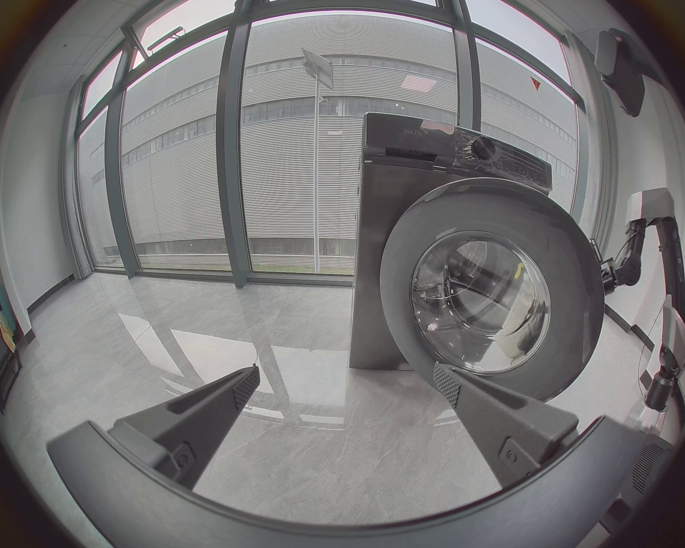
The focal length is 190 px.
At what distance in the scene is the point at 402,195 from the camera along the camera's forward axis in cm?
41.3

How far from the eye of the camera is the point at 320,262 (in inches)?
52.33

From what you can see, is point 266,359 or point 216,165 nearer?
point 266,359

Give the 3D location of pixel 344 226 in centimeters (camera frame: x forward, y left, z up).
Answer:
(121.0, -1.2, 30.9)

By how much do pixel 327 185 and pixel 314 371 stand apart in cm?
102.3

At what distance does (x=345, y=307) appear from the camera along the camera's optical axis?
3.611 feet

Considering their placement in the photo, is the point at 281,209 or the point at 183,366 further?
the point at 281,209

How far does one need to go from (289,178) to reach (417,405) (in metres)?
1.337

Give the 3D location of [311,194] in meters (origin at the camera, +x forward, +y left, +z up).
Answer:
(1.125, 0.194, 0.501)

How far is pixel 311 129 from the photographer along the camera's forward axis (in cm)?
94.5

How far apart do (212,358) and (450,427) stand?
986 mm

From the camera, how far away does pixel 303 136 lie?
96.5 cm

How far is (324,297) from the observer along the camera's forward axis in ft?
3.948

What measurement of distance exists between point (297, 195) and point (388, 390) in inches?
45.83

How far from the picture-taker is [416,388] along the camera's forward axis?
62.2cm

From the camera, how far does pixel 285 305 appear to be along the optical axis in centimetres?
110.5

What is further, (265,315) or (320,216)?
(320,216)
